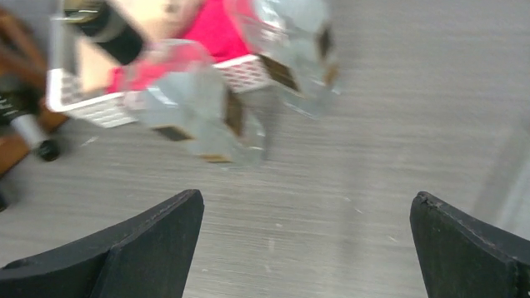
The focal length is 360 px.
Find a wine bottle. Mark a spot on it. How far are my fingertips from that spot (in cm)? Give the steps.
Where the fingertips would meet: at (303, 197), depth ≈ 14.9 cm
Wine bottle: at (92, 15), depth ≈ 20.7 cm
Forward = object depth - fingertip depth = 20.7 - 14.9 = 5.8 cm
Right of the fingertips ≈ -12.3 cm
Down from the fingertips ≈ -9.8 cm
Total distance = √(forward² + right² + down²) = √(5.8² + (-12.3)² + (-9.8)²) = 16.8 cm
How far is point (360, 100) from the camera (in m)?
0.46
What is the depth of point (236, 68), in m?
0.42
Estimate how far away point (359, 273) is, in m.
0.40
